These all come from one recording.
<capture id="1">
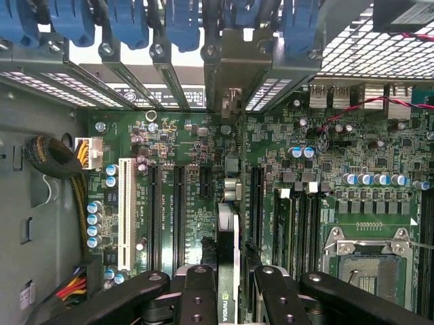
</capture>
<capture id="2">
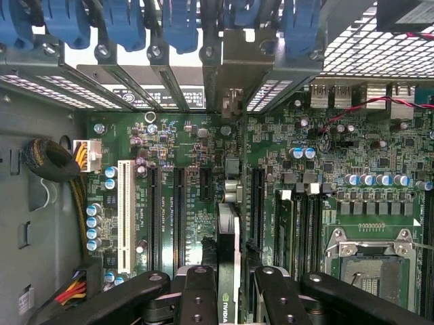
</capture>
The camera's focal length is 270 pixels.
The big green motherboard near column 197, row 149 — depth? About 0.213 meters
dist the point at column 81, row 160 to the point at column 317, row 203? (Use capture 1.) About 0.182 meters
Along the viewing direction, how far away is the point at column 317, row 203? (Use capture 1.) About 0.216 meters
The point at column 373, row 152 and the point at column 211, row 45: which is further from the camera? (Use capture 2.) The point at column 373, row 152
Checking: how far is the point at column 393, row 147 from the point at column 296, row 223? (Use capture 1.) About 0.103 meters
